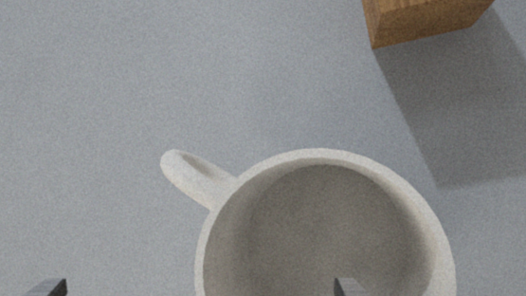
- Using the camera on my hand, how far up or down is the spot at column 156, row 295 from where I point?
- down: 7.6 centimeters
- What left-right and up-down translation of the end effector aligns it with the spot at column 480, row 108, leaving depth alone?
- right: 12.4 centimeters, up: 2.6 centimeters
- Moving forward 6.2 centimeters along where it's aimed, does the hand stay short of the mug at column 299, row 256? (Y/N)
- Y
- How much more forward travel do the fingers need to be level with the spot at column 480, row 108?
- 10.4 centimeters
